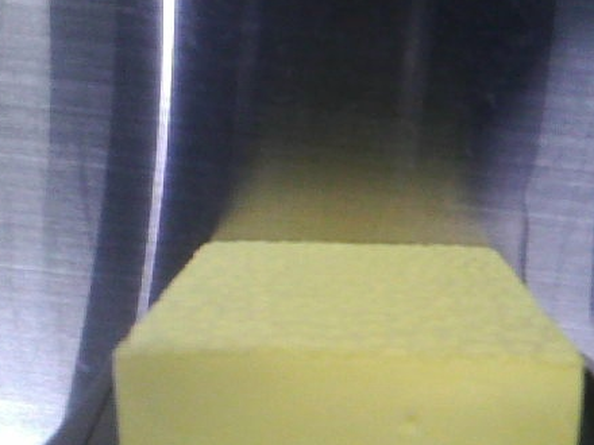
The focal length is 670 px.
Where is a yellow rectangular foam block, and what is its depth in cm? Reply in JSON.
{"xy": [336, 405], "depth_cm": 6.9}
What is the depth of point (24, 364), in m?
0.14
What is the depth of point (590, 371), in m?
0.09
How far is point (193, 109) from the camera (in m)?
0.13
